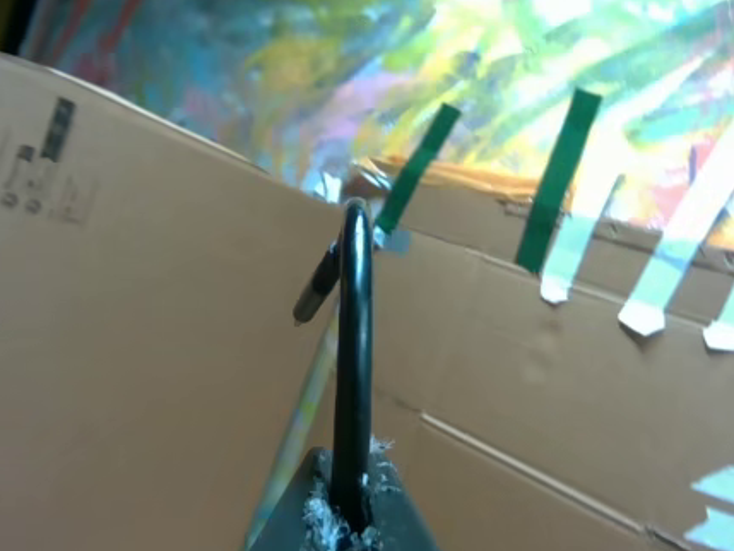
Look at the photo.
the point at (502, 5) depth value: 104 cm
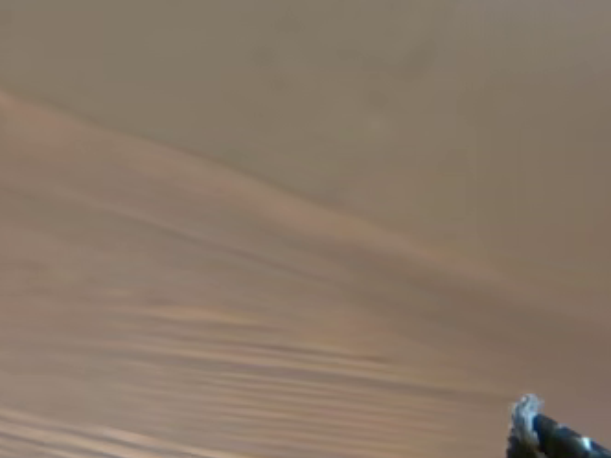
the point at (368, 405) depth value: 42 cm
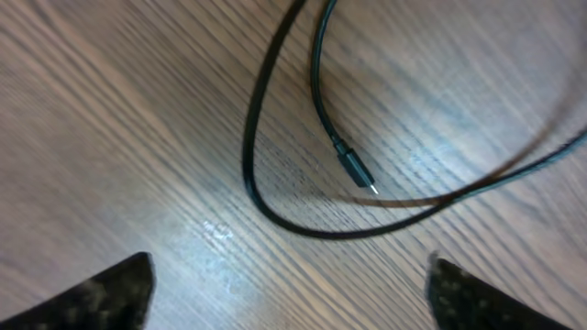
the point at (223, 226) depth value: 19 cm
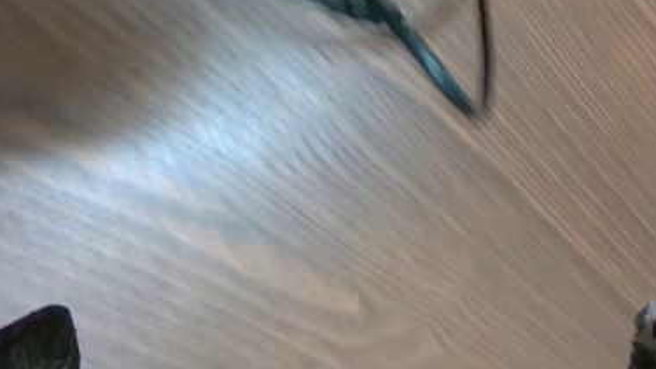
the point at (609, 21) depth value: 28 cm
